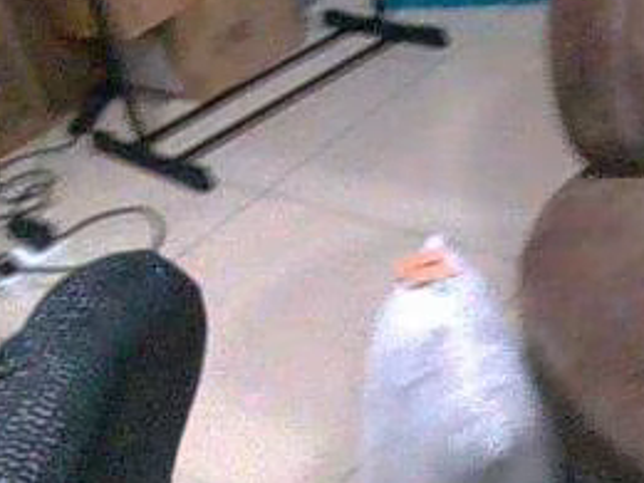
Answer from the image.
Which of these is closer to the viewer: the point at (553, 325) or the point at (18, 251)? The point at (553, 325), I think.
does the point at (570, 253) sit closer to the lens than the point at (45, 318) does No
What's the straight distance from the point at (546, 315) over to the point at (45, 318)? Roughly 732 mm.
